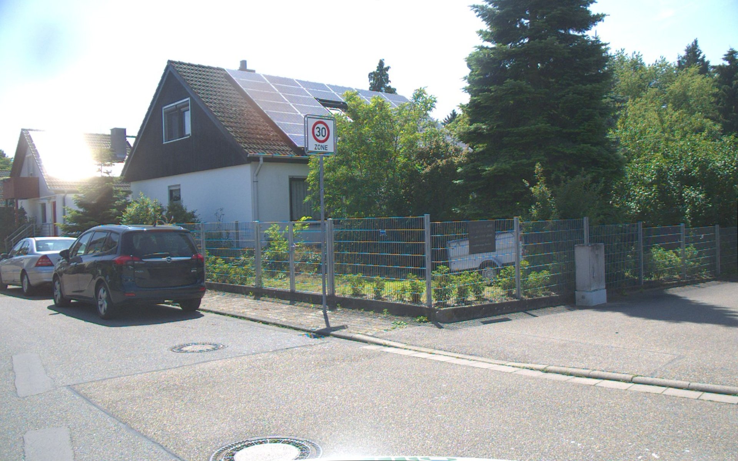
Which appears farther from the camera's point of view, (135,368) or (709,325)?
(709,325)

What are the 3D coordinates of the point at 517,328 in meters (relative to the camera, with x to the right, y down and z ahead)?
(2.11, 1.43, 9.15)

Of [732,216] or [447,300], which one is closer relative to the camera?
[447,300]

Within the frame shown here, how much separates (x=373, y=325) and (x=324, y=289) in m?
4.06

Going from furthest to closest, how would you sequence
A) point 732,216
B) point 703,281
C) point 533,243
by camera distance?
point 732,216 > point 703,281 > point 533,243

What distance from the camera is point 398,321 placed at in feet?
32.4

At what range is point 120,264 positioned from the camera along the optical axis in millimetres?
10846

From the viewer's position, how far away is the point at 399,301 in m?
10.7

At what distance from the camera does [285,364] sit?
23.7 ft

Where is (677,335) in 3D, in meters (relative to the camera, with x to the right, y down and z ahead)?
(4.19, 1.43, 8.58)

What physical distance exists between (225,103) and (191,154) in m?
2.26

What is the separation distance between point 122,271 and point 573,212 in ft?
29.8

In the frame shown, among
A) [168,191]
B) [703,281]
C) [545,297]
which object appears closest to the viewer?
[545,297]

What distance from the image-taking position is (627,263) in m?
14.3

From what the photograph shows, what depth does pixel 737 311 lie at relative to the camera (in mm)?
11145

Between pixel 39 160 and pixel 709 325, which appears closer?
pixel 709 325

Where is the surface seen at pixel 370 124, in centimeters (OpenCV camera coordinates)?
(-13, -282, 1795)

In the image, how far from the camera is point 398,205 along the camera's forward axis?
59.7 ft

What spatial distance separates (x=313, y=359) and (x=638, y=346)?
4.03m

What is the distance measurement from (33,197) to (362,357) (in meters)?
35.4

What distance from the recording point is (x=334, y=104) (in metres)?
25.8

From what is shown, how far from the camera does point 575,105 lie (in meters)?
15.3

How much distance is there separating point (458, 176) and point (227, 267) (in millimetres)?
6784
